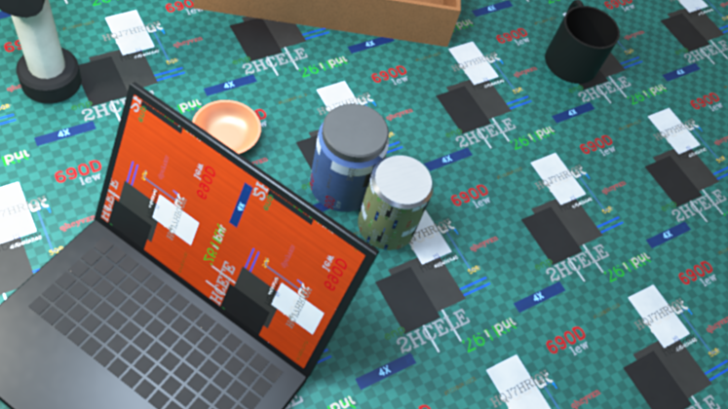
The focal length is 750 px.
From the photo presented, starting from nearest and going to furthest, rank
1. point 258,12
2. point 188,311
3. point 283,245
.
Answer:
point 283,245 → point 188,311 → point 258,12

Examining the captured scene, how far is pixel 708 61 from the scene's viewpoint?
121.5cm

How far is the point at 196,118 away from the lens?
96.9cm

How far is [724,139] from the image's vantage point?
1.132m

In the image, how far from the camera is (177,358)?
2.678 ft

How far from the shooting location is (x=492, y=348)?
2.940 ft

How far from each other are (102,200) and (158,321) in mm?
157

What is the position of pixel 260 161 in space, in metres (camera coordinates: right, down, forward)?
(-0.134, -0.056, 0.979)

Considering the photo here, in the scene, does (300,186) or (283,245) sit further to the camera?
(300,186)

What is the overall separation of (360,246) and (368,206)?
0.164 metres

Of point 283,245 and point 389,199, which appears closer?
point 283,245

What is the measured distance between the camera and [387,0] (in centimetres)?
106.5

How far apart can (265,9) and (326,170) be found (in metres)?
0.330

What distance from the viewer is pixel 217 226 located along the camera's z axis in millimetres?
802

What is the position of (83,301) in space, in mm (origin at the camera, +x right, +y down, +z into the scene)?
(-309, 107, 832)

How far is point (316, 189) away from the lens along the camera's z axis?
0.942 m

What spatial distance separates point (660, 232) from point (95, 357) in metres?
0.733
